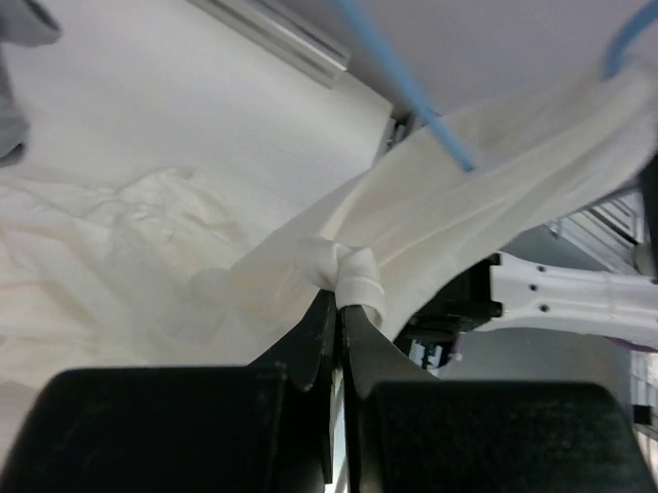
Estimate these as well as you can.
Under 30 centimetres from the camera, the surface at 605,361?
no
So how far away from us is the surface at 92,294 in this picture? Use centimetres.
Approximately 34 centimetres.
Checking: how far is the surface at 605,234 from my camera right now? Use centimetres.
It's 72 centimetres away.
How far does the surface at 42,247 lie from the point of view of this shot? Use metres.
That's 0.31 metres.
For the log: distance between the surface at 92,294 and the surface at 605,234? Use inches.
Estimated: 31 inches.
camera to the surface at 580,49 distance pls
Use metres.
Depth: 0.44 metres.
